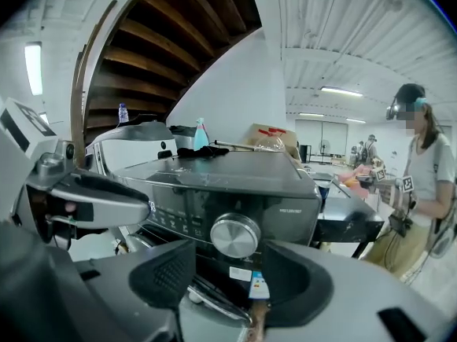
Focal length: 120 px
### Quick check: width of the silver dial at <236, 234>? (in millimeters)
60 mm.

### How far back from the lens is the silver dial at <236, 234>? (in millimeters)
138 mm.

